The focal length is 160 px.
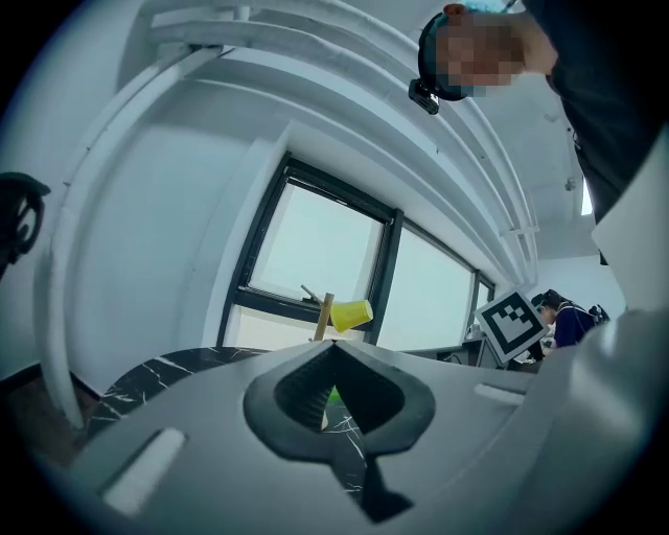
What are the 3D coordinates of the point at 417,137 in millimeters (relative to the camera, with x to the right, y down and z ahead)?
(498, -746, 727)

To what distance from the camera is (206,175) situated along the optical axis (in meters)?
0.476

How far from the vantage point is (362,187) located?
1.054m

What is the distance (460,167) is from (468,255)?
46.61 inches

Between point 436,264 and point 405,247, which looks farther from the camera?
point 436,264

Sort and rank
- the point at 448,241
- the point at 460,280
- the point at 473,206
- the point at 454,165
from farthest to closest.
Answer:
the point at 460,280 → the point at 448,241 → the point at 473,206 → the point at 454,165

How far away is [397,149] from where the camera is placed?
885 millimetres

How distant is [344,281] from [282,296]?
42.1 centimetres

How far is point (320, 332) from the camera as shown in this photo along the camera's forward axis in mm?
344

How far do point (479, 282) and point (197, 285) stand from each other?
9.414ft

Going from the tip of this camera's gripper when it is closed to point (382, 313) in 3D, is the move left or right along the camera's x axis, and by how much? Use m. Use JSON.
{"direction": "right", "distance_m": 0.324}

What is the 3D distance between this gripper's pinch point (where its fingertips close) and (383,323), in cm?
116.5

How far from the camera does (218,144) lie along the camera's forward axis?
49.3cm

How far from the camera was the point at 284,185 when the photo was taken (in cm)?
88.8

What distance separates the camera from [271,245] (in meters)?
0.906

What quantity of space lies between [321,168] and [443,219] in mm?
1003

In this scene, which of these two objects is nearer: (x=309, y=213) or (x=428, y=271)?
(x=309, y=213)

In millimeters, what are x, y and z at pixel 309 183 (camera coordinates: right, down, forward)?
(-151, -504, 936)

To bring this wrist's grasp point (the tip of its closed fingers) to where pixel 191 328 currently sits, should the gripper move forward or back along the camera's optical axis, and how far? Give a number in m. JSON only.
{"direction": "forward", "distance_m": 0.317}

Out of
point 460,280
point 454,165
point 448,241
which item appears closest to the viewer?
point 454,165

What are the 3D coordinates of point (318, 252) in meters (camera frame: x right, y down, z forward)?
(-0.100, -0.066, 1.012)

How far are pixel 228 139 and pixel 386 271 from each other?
116.4 cm

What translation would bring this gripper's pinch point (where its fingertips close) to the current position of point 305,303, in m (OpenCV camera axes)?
(-0.174, 0.191, 0.802)

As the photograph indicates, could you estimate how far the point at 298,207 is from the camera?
3.194ft

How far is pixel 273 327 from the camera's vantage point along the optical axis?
0.861 m

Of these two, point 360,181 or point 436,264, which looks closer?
point 360,181

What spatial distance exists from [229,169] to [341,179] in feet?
2.391
